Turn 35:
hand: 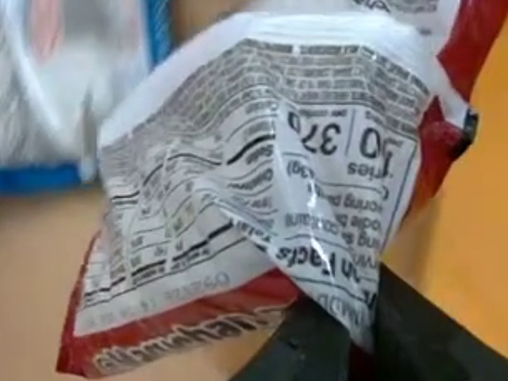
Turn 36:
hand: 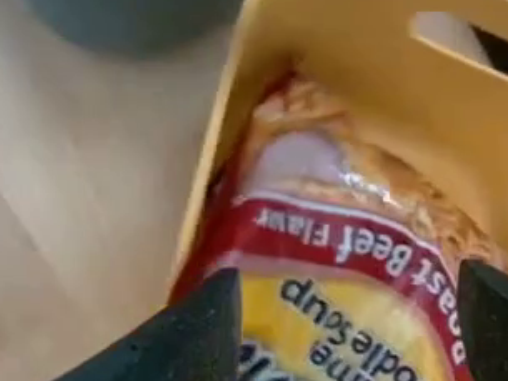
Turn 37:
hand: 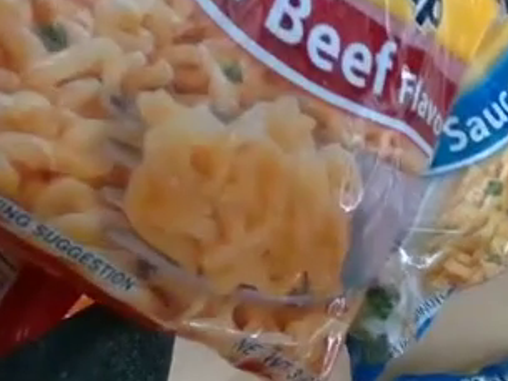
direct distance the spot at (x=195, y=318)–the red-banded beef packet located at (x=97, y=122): 31mm
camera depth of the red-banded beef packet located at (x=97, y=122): 73mm
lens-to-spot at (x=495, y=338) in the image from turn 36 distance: 84mm
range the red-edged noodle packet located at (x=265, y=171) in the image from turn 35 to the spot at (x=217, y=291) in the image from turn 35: 24mm
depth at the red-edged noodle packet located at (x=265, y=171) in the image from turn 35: 95mm
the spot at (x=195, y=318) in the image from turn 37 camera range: 81mm
